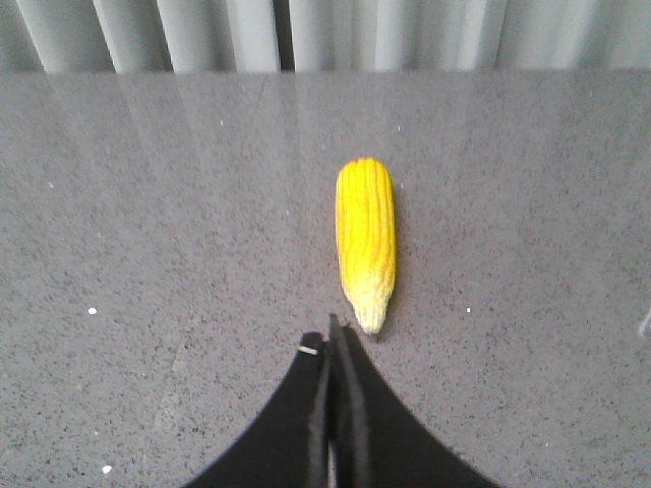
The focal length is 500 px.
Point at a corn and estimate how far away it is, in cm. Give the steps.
Pixel: (364, 195)
Edges: (338, 247), (395, 245)
Size in the image = √((395 − 338)² + (247 − 245)²) = 57 px
True size ≈ 4.5 cm
Distance from the camera = focal length × true size ÷ size in the image = 500 × 4.5 ÷ 57 = 39.5 cm
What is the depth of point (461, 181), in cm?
50.7
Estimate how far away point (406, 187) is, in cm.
50.3
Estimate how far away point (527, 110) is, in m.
0.603
